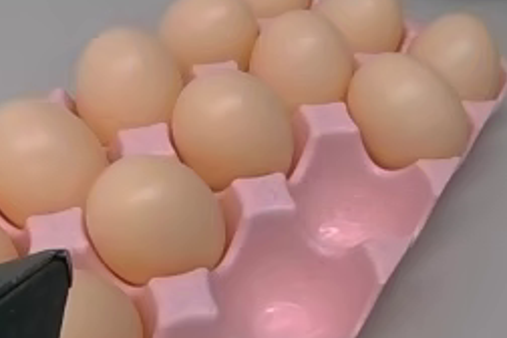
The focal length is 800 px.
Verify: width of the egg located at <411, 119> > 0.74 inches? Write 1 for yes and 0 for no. 1
